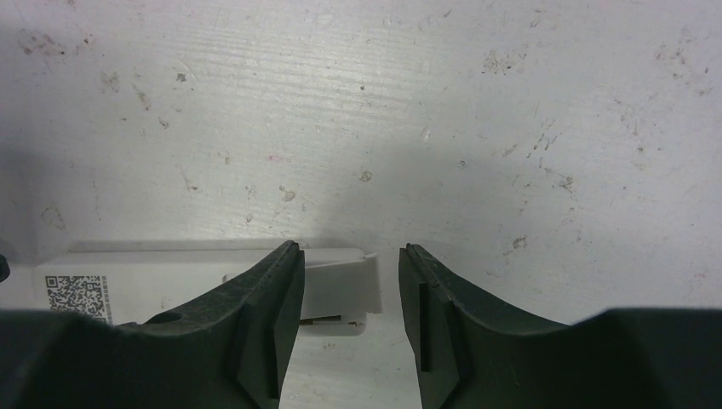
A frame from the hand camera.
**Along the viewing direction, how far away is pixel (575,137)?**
About 16 cm

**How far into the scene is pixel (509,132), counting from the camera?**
About 16 cm

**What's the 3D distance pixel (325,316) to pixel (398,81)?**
About 11 cm

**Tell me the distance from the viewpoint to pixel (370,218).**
About 17 cm

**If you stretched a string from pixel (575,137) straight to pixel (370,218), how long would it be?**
About 10 cm

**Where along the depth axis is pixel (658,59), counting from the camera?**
About 16 cm

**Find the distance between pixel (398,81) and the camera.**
About 16 cm

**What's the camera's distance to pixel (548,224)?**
About 17 cm

